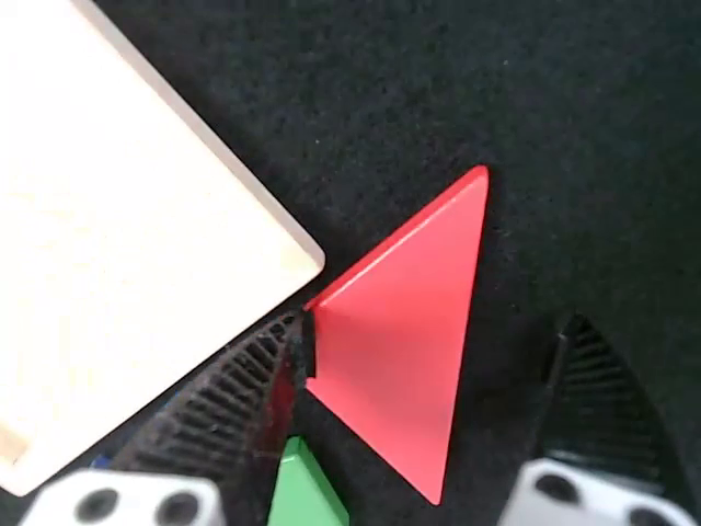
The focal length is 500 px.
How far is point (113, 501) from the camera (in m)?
0.074
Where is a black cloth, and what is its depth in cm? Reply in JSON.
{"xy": [358, 106], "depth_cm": 10.6}
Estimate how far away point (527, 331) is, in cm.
13.0
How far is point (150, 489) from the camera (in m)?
0.076
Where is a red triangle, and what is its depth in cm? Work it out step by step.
Location: (390, 320)
Opposite edges: (313, 313), (464, 336)
Size in pixels = √((464 - 313)² + (336 - 313)²) = 153 px
Actual size ≈ 4.0 cm
Depth = focal length × actual size / size in pixels = 500 × 4.0 / 153 = 13.1 cm
